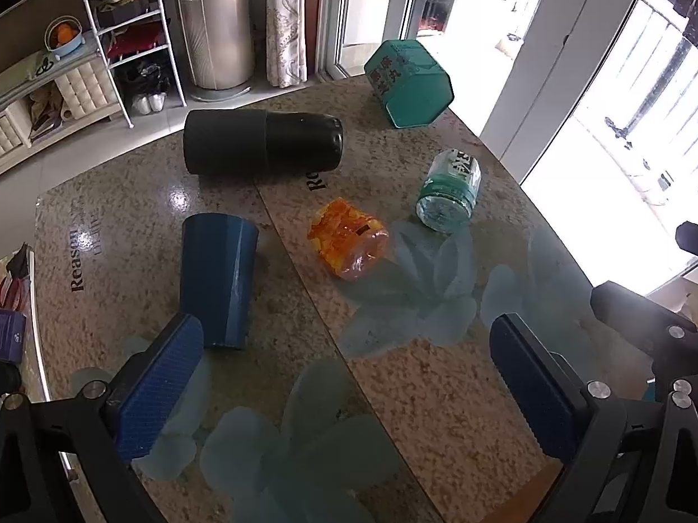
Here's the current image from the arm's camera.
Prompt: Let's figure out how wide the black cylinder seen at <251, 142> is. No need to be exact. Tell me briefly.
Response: 0.07 meters or so.

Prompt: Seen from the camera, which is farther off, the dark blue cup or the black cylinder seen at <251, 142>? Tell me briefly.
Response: The black cylinder, by depth.

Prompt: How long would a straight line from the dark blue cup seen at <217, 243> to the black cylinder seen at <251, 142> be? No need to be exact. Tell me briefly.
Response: That's roughly 0.12 meters.

